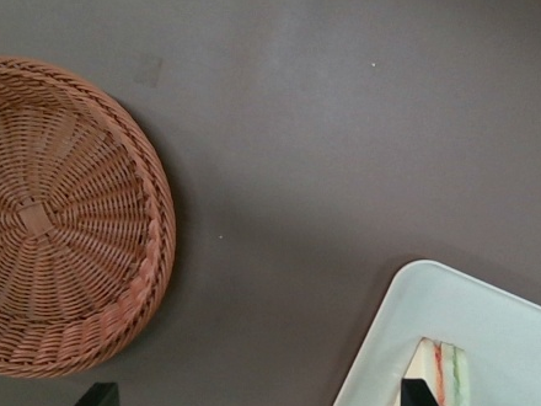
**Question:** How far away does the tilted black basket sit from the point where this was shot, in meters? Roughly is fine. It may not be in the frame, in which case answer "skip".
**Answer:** skip

**Question:** How much distance separates the camera from the spot at pixel (494, 330), in meters? Roughly is fine.
**Answer:** 0.47 m

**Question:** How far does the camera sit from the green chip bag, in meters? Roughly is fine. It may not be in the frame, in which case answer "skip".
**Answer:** skip

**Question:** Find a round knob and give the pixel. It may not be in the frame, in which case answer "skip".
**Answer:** skip

**Question:** Depth of the spot at pixel (315, 367) from the viewer, in meters? Roughly is fine.
**Answer:** 0.49 m

**Question:** At which pixel can you see the wedge, and how far away, in meters? It may not be in the frame, in which case answer "skip".
**Answer:** (448, 373), 0.48 m

